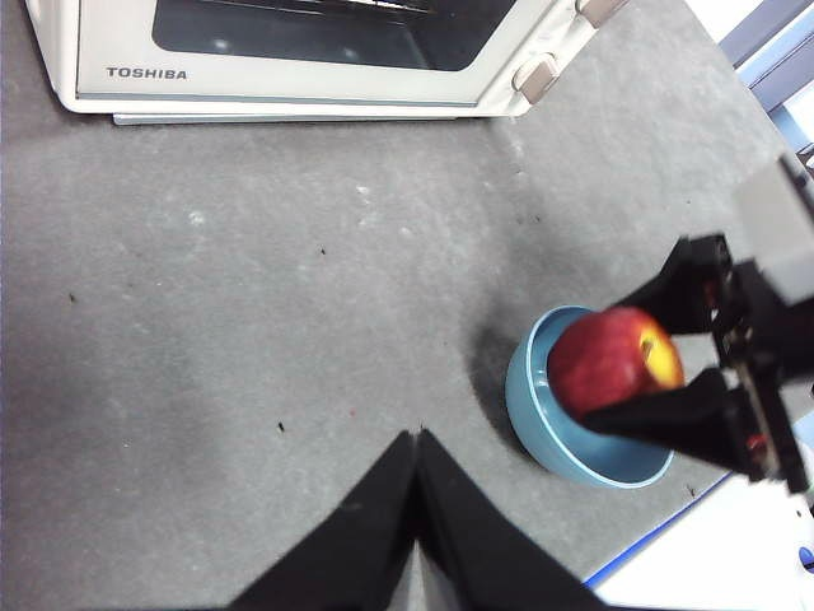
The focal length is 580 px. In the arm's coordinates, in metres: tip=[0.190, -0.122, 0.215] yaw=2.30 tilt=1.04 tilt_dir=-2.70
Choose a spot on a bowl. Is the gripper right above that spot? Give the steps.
Bowl: at (637, 465)
Going straight down, the gripper lands at: (235, 597)
Error right in the image ~ 0.230 m
Error up in the image ~ 0.085 m
Image right, in the arm's axes = (cos(yaw), sin(yaw)) = (cos(2.30), sin(2.30)) = (-0.666, 0.746)
Image up, in the arm's axes = (-sin(yaw), cos(yaw)) = (-0.746, -0.666)
Move = error right * image right + error up * image up = 0.230 * (-0.666, 0.746) + 0.085 * (-0.746, -0.666) = (-0.217, 0.115) m
Goal = tip + move = (0.190, -0.122) + (-0.217, 0.115) = (-0.027, -0.007) m
Length of the move = sqrt((-0.217)**2 + 0.115**2) = 0.246 m
Lined up (within 0.02 m)? 0.246 >= 0.02, so no
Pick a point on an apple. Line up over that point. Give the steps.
Apple: at (614, 355)
Going straight down, the gripper lands at: (235, 597)
Error right in the image ~ 0.174 m
Error up in the image ~ 0.121 m
Image right, in the arm's axes = (cos(yaw), sin(yaw)) = (cos(2.30), sin(2.30)) = (-0.666, 0.746)
Image up, in the arm's axes = (-sin(yaw), cos(yaw)) = (-0.746, -0.666)
Move = error right * image right + error up * image up = 0.174 * (-0.666, 0.746) + 0.121 * (-0.746, -0.666) = (-0.206, 0.049) m
Goal = tip + move = (0.190, -0.122) + (-0.206, 0.049) = (-0.016, -0.073) m
Length of the move = sqrt((-0.206)**2 + 0.049**2) = 0.212 m
Lined up before moving (within 0.02 m)? 0.212 >= 0.02, so no
